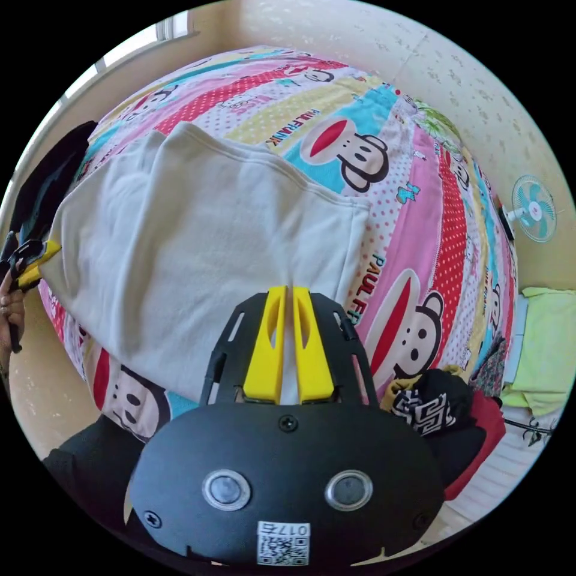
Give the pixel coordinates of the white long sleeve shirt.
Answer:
(198, 240)

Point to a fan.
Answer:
(532, 209)

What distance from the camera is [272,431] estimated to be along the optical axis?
43 millimetres

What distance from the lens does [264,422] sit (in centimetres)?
4.5

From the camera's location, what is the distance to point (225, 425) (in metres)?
0.044

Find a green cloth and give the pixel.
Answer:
(549, 342)

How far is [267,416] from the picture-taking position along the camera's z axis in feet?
0.155

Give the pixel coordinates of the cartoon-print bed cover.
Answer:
(420,240)

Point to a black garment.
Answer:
(51, 168)

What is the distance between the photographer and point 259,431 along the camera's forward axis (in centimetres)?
4.3

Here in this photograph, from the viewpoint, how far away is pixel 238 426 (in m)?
0.044

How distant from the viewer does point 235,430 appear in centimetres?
4.3
